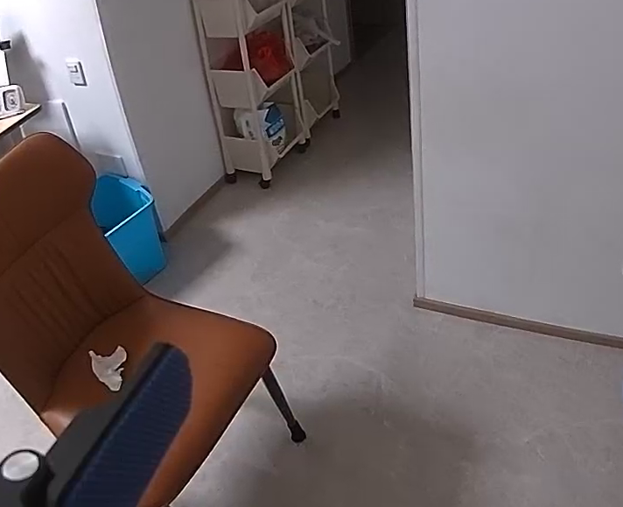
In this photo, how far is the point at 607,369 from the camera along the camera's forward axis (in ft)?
4.486

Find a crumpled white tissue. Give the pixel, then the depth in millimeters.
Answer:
(108, 365), 1043 millimeters

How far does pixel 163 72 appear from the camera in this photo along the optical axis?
1924 millimetres

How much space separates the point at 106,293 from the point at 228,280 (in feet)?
2.555

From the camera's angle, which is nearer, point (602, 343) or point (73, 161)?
point (73, 161)

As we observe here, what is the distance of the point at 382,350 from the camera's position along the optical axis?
62.37 inches

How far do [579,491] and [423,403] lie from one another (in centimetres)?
49.1

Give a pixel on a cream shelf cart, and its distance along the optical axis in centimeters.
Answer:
[269,67], 212.1 centimeters

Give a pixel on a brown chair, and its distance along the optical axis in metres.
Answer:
(42, 286), 1.061 metres

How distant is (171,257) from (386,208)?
2.848 ft

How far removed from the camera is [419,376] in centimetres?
149.1

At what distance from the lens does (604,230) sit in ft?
3.954

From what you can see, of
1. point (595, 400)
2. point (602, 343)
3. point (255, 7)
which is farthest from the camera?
point (255, 7)

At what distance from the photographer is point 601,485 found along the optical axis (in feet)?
3.641

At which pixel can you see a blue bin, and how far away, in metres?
[129, 225], 1.795 metres

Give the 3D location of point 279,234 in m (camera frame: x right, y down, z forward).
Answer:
(-0.124, -0.073, 2.089)

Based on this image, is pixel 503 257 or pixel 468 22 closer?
pixel 468 22

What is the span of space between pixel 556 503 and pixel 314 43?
2135 millimetres

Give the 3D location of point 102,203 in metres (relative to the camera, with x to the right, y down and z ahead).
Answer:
(-0.843, -0.182, 2.044)

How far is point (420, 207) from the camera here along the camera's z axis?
1.441 meters

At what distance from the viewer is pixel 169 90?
1981 mm
